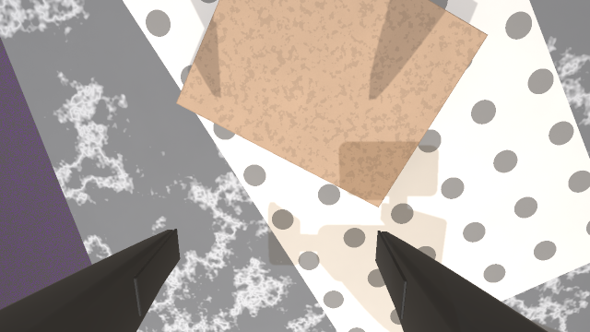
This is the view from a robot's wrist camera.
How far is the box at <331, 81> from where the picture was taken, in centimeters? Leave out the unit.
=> 23.1
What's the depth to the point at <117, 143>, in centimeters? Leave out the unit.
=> 28.8
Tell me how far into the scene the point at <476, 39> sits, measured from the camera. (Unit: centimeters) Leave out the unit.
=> 22.1
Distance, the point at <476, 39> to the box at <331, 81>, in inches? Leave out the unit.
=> 4.1
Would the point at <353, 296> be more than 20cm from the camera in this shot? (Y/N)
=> Y.
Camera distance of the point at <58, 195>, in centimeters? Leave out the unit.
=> 122.2
